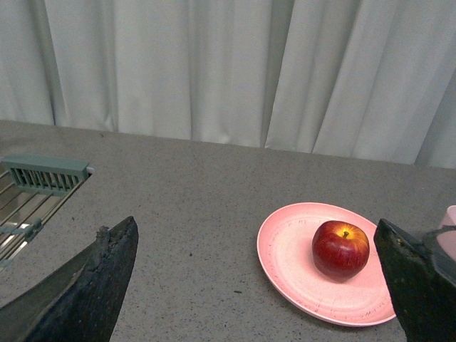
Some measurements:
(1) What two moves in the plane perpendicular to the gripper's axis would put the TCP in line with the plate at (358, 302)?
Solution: Right 6.7 inches, down 11.0 inches.
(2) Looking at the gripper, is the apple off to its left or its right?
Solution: Right.
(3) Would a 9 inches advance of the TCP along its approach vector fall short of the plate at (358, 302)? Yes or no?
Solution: No.
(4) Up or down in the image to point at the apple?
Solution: Down.
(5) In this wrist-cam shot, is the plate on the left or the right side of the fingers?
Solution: Right.
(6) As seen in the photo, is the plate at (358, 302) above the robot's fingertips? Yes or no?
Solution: No.
